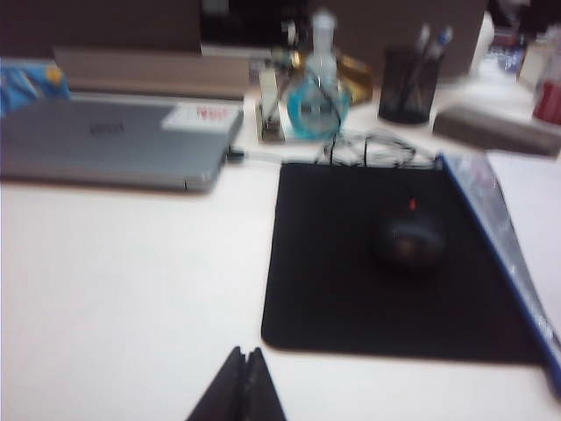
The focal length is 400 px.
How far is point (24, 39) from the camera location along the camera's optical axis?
79.2 centimetres

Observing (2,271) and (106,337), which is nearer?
(106,337)

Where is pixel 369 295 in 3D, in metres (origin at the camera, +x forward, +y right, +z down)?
(0.312, 0.066, 0.067)

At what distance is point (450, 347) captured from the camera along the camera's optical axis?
0.274 meters

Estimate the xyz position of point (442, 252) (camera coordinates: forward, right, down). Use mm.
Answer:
(328, 129, 35)

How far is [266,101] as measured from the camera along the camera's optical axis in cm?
58.2

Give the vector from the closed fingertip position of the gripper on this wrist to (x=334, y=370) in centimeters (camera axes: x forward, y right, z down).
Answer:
(16.3, 4.1, 6.7)

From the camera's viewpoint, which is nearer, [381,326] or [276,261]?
[381,326]

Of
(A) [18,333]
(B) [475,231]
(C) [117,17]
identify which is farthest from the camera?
(C) [117,17]

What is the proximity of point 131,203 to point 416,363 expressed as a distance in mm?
311

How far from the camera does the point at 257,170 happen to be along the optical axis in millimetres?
491

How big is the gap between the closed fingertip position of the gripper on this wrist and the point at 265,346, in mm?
186

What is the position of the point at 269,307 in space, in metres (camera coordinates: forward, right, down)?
(0.300, -0.012, 0.074)

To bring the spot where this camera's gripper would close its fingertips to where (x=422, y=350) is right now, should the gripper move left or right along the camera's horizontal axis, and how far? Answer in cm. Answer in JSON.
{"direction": "right", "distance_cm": 10.1}

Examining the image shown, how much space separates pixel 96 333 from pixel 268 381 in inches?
9.38

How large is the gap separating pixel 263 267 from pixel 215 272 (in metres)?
0.041

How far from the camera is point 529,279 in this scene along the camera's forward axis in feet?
1.039

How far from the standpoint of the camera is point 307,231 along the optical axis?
38.0 cm

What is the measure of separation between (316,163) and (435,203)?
0.499 feet

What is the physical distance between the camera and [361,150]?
55.0cm

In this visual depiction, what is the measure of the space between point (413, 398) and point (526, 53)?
0.861 m

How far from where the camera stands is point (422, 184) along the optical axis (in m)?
0.465

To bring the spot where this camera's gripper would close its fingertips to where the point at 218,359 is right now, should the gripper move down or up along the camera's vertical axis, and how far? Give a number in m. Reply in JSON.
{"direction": "down", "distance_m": 0.062}

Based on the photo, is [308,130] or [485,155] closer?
[485,155]

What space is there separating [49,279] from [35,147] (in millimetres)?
226

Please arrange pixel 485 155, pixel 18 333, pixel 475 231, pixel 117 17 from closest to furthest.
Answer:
pixel 18 333 < pixel 475 231 < pixel 485 155 < pixel 117 17

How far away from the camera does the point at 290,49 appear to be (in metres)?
0.931
